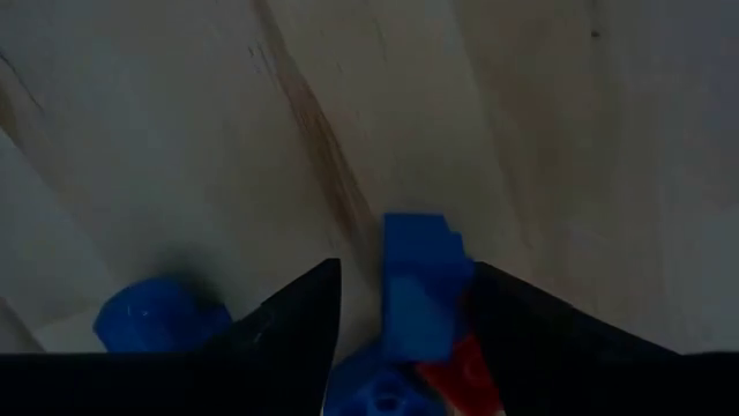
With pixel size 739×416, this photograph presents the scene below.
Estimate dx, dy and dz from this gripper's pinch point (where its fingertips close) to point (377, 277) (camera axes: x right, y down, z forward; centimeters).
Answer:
(-0.9, 0.4, 1.7)

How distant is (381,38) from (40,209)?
12.2cm

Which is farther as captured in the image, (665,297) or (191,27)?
(665,297)

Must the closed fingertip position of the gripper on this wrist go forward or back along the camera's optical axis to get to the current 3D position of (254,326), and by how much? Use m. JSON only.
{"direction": "back", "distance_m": 0.043}

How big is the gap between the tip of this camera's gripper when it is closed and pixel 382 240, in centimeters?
1.7

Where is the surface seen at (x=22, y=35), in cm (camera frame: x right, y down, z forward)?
(-9.8, -4.9, 10.4)

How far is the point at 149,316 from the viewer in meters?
0.112

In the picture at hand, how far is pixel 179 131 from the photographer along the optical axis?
0.366 feet

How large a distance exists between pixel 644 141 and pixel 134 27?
0.149 meters

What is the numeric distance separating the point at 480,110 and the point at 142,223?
0.370 ft

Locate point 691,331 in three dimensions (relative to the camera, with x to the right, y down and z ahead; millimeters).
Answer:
(112, 42, 130)

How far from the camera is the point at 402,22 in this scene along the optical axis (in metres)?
0.100

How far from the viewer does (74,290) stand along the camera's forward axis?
132mm

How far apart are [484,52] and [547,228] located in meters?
0.057

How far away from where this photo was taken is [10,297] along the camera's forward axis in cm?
13.4

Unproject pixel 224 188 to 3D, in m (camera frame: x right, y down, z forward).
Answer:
(-0.046, -0.007, 0.117)

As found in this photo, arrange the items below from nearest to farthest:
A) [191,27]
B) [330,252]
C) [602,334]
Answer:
[602,334]
[191,27]
[330,252]

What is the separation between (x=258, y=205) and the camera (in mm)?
119

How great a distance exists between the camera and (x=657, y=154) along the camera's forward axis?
0.360 ft

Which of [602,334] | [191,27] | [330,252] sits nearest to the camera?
[602,334]

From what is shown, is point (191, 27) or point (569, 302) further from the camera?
point (569, 302)

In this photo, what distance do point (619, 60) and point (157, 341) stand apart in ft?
0.504

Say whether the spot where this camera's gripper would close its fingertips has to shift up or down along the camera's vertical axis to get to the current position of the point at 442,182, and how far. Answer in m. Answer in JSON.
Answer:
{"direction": "up", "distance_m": 0.027}

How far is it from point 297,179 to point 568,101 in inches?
3.24

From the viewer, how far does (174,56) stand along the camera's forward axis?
104 millimetres

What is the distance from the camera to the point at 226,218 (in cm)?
12.1
